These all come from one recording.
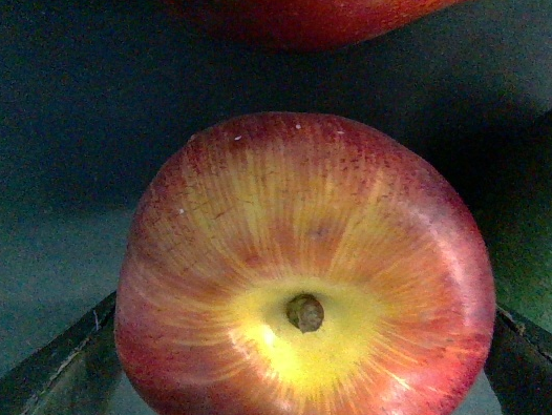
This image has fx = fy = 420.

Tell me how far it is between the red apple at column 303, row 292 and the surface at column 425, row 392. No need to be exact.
From the red apple at column 303, row 292 to the surface at column 425, row 392 it is 3 centimeters.
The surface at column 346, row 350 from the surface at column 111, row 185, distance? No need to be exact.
The vector from the surface at column 346, row 350 to the surface at column 111, row 185 has a length of 8 centimeters.
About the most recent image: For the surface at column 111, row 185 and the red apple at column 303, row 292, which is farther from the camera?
Of the two, the surface at column 111, row 185 and the red apple at column 303, row 292, the farther is the surface at column 111, row 185.
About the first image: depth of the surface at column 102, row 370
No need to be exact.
The estimated depth of the surface at column 102, row 370 from the camera is 8 centimeters.
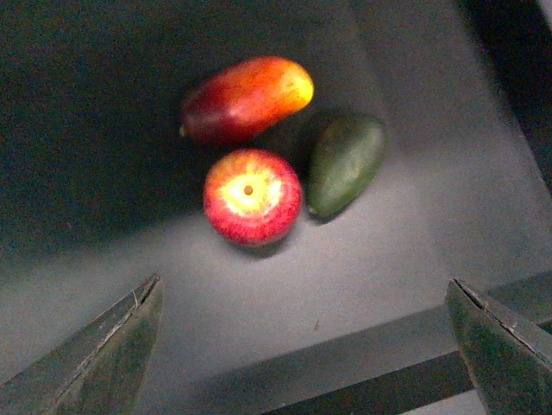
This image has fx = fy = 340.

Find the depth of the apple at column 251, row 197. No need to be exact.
The depth of the apple at column 251, row 197 is 23 centimeters.
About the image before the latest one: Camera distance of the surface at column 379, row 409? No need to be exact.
The surface at column 379, row 409 sits 7 centimeters from the camera.
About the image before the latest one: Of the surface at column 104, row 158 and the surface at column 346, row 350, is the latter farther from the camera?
No.
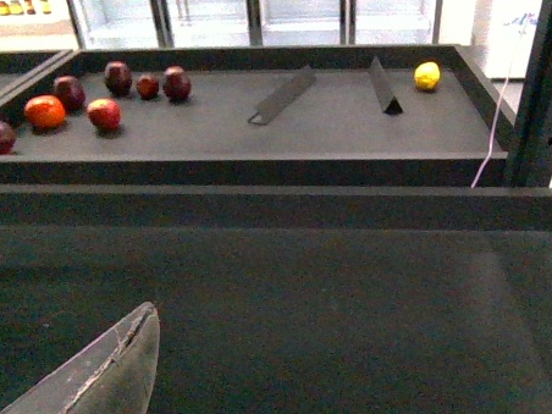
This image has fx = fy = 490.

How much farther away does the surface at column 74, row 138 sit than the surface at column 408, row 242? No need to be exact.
The extra depth of the surface at column 74, row 138 over the surface at column 408, row 242 is 37 centimeters.
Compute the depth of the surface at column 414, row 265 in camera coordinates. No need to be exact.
In camera coordinates, the surface at column 414, row 265 has a depth of 69 centimeters.
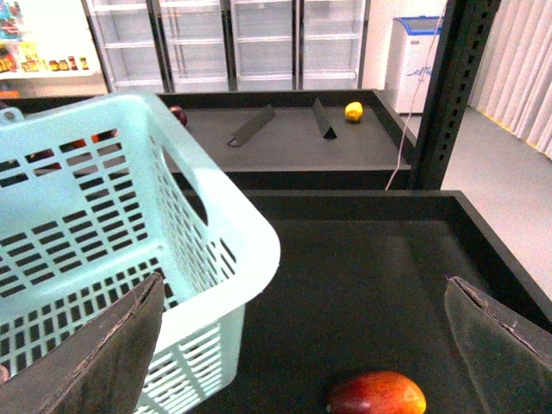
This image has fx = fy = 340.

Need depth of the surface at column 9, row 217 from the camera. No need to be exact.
The estimated depth of the surface at column 9, row 217 from the camera is 34 centimeters.
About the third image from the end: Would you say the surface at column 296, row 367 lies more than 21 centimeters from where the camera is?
Yes.
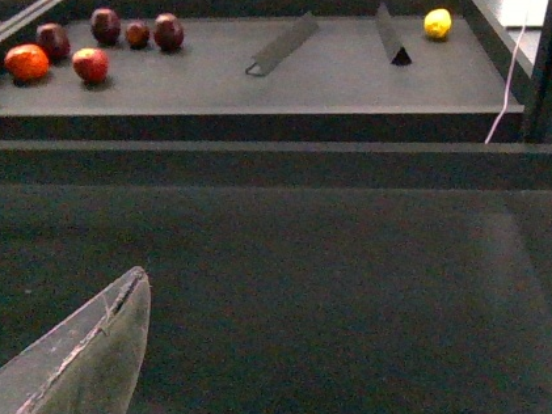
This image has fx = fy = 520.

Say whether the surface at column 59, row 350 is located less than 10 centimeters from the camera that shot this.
Yes.
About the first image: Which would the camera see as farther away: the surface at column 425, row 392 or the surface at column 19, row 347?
Of the surface at column 425, row 392 and the surface at column 19, row 347, the more distant from the viewpoint is the surface at column 19, row 347.
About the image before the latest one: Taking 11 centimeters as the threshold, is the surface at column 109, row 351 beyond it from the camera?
No.
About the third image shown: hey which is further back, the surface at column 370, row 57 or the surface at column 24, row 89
Between the surface at column 370, row 57 and the surface at column 24, row 89, the greater distance from the camera belongs to the surface at column 370, row 57.
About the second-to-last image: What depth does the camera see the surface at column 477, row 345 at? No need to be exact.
Relative to the camera, the surface at column 477, row 345 sits at a depth of 9 centimeters.
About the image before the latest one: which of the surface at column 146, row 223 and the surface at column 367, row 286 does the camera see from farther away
Between the surface at column 367, row 286 and the surface at column 146, row 223, the one that lies farther from the camera is the surface at column 367, row 286.
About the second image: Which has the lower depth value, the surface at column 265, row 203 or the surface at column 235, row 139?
Of the surface at column 265, row 203 and the surface at column 235, row 139, the camera is closer to the surface at column 265, row 203.
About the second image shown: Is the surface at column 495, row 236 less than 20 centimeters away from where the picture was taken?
No.
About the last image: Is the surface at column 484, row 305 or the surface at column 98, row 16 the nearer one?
Out of the surface at column 484, row 305 and the surface at column 98, row 16, closest to the camera is the surface at column 484, row 305.
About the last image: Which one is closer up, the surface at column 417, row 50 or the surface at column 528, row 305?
Out of the surface at column 417, row 50 and the surface at column 528, row 305, closest to the camera is the surface at column 528, row 305.
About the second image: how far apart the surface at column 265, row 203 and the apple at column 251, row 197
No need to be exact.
Measured in 3D, the distance from the surface at column 265, row 203 to the apple at column 251, row 197 is 1 centimeter.
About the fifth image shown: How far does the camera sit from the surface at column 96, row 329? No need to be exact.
The surface at column 96, row 329 has a depth from the camera of 8 centimeters.
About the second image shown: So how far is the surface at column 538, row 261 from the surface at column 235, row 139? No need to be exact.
Straight-line distance, the surface at column 538, row 261 to the surface at column 235, row 139: 27 centimeters.
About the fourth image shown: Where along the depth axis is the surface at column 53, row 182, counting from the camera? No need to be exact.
The camera sees the surface at column 53, row 182 at a depth of 35 centimeters.
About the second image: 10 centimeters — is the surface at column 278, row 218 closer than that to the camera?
No.
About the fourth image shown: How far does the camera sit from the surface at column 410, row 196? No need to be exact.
The estimated depth of the surface at column 410, row 196 from the camera is 74 centimeters.
